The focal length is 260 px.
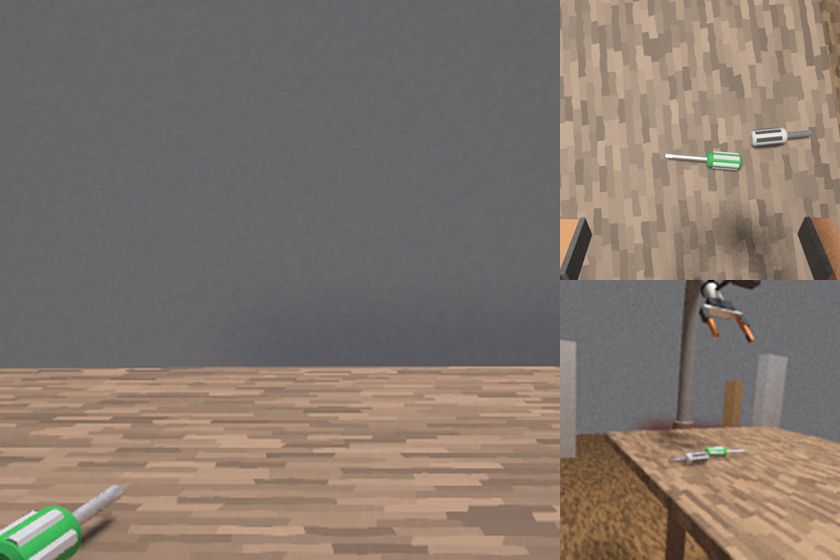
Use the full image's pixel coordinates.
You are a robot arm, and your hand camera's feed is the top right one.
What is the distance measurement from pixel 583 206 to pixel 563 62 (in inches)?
9.64

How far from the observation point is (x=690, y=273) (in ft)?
1.341

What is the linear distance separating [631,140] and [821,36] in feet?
1.223

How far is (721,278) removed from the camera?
41.0 centimetres

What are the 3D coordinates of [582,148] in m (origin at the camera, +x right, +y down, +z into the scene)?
(-0.194, 0.014, 0.423)

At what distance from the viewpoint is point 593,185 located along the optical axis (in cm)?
41.7

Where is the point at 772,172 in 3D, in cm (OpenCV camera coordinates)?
(11.8, 5.3, 43.0)

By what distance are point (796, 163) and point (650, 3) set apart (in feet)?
1.223

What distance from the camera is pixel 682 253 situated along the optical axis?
1.349 feet

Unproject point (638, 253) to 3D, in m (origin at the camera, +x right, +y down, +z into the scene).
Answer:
(-0.098, 0.180, 0.409)

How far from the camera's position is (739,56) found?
44.9cm

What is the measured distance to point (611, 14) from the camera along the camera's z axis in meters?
0.449

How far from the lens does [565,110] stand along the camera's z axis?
0.429 m

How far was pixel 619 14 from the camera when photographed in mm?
450

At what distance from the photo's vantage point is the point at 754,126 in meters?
0.437

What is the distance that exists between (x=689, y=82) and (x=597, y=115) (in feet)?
0.539
